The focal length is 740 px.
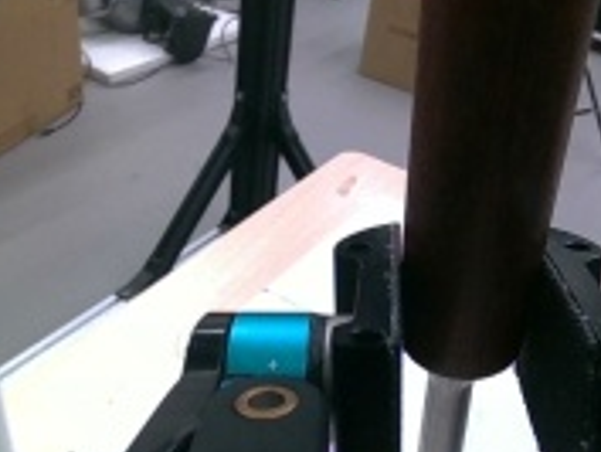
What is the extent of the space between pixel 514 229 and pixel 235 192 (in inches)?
61.96

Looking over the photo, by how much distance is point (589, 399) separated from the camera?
7.4cm

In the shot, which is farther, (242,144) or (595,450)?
(242,144)

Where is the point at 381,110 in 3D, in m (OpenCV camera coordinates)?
(0.265, -0.366, 2.341)

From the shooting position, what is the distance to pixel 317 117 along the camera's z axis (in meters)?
2.251

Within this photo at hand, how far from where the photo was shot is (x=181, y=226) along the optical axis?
1.580 metres

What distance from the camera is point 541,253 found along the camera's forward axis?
0.293ft

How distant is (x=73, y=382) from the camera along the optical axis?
52.6cm

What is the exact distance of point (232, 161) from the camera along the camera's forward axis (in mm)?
1595

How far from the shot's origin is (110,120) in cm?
211.7

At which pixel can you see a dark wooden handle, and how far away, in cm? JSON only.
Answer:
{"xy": [504, 69], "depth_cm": 7.4}

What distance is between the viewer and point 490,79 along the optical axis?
0.247 ft

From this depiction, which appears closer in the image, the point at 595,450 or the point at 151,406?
the point at 595,450

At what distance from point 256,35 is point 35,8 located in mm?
706

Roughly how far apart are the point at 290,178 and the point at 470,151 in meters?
1.723

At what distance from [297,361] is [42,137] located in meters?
2.038

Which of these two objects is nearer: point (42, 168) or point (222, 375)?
point (222, 375)

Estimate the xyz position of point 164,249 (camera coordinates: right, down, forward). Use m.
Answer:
(-0.277, 0.051, 1.579)
